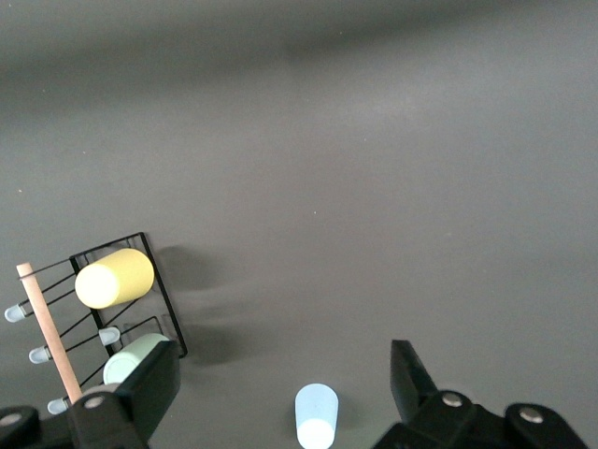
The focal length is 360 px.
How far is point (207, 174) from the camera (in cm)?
58.1
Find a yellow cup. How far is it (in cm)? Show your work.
Pixel: (117, 280)
Edges: (79, 297), (151, 263)
Apparent span = √((151 − 79)² + (297 − 263)²) = 80 px
True span ≈ 10.2 cm
Depth = focal length × true span / apparent span = 360 × 10.2 / 80 = 45.9 cm
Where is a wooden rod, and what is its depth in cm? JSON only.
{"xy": [30, 282], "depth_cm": 43.8}
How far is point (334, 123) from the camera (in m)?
0.56
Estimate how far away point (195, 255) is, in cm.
60.3
